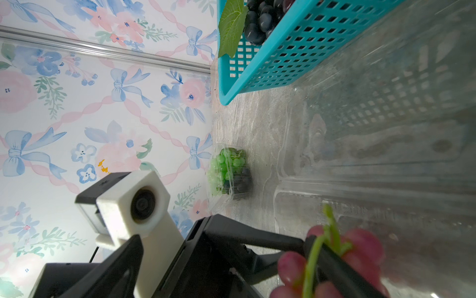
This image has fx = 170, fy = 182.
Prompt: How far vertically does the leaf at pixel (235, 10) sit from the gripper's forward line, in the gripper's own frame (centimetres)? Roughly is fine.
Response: Up by 15 cm.

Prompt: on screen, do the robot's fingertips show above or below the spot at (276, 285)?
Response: Above.

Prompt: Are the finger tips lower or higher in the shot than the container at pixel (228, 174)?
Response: Lower.

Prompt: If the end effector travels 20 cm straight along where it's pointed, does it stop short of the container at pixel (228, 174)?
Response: Yes.

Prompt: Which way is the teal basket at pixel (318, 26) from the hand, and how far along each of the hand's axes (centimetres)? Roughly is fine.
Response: Right by 8 cm, up by 11 cm, forward by 12 cm.

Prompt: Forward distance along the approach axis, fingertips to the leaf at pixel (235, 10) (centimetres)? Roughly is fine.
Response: Approximately 23 cm.

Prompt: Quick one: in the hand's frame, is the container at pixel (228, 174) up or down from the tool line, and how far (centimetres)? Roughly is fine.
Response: Down by 15 cm.

